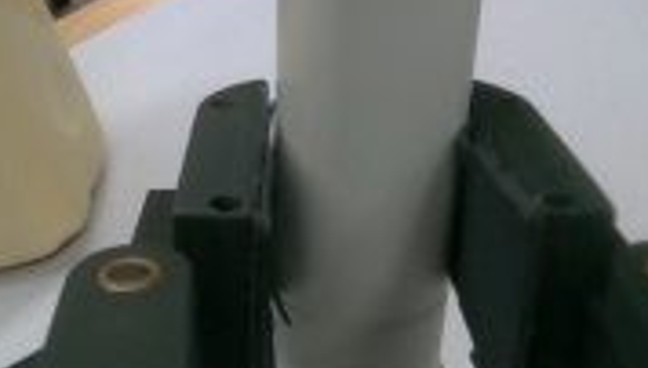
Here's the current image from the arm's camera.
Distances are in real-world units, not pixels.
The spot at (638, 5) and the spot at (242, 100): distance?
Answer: 0.278 m
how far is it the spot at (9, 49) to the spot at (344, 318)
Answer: 0.195 m
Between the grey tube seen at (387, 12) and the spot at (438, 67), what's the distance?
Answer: 0.009 m
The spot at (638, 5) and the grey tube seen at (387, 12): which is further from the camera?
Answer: the spot at (638, 5)
